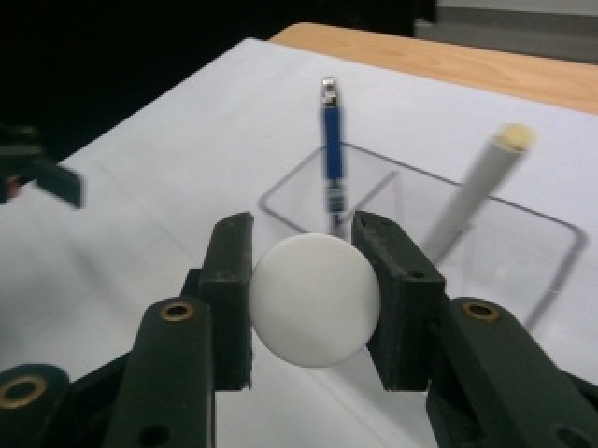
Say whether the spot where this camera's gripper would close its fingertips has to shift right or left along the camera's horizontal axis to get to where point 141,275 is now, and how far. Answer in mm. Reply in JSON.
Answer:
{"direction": "left", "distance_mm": 135}

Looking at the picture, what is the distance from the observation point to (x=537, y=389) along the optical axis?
5.5cm

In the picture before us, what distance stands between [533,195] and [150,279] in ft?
0.983

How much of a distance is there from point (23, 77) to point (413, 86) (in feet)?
2.283

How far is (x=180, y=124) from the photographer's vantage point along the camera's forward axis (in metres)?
0.493

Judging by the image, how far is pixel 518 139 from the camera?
0.461 ft

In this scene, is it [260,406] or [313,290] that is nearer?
[313,290]

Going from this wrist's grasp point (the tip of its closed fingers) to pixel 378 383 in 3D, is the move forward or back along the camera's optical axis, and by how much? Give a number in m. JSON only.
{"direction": "forward", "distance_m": 0.125}

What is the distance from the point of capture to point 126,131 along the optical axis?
0.515m

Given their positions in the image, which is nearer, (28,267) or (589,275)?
(589,275)

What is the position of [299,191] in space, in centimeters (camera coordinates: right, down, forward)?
(0.0, -1.8, 22.6)

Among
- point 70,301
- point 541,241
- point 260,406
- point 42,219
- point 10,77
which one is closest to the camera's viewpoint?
point 541,241

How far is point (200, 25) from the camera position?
3.024 ft

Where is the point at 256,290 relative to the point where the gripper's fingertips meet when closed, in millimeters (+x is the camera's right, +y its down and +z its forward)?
(-8, 7, -29)

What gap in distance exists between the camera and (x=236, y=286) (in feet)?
0.243

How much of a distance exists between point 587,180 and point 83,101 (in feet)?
2.749

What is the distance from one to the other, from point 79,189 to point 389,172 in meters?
0.204

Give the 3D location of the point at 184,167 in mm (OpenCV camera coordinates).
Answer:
(-125, -62, 430)

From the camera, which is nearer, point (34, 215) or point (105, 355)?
point (105, 355)

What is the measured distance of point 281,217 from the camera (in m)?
0.201

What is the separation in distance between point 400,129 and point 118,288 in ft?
0.950

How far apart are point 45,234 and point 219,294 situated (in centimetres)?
42.2

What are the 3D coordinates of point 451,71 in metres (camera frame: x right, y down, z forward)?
(0.166, -0.168, 0.460)

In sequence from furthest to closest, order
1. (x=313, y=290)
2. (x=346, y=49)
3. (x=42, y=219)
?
1. (x=346, y=49)
2. (x=42, y=219)
3. (x=313, y=290)

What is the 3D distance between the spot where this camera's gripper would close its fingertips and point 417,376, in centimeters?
4.6

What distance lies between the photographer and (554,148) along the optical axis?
1.068 feet

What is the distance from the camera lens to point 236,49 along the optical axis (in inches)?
23.51
